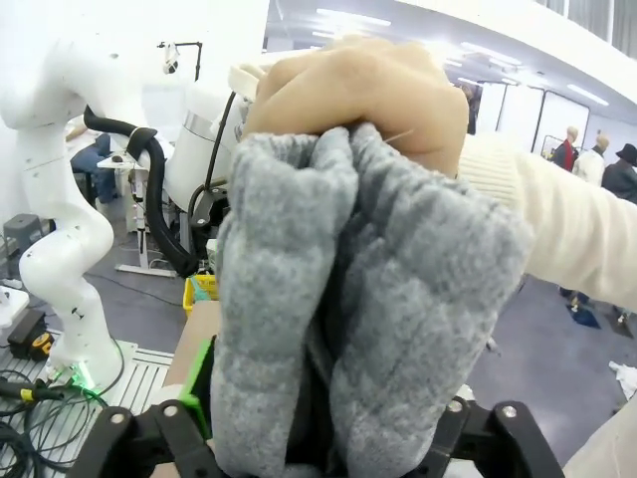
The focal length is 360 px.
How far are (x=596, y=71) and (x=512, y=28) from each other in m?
1.394

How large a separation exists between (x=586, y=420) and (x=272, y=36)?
678.3 centimetres

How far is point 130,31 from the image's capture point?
308.0 centimetres

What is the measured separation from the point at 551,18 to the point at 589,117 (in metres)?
2.094

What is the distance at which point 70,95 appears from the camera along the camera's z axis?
46.5 cm

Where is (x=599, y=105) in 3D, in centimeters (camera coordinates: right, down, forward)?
(471.4, -242.9, 436.7)

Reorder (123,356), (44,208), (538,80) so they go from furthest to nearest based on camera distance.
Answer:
1. (538,80)
2. (123,356)
3. (44,208)

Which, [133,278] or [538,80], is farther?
[538,80]

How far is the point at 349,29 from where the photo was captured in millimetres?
5133

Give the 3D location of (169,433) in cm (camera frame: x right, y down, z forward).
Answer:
(-3.9, 4.8, 8.1)

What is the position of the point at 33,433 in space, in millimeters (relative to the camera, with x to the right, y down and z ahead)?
(-624, 402, 534)

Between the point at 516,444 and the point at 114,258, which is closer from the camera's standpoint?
the point at 516,444

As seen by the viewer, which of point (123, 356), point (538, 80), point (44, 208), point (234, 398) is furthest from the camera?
point (538, 80)

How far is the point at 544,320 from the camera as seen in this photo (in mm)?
2571

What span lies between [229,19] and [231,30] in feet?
0.433

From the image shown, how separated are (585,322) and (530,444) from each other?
343.3cm

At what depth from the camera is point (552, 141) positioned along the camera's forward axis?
4.294m

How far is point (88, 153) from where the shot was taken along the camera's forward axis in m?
2.320

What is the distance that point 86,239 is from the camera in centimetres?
63.0

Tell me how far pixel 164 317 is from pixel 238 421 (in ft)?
7.415

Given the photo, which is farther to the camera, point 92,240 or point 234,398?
point 92,240

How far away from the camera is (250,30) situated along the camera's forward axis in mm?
3344

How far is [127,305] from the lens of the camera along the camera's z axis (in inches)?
83.23
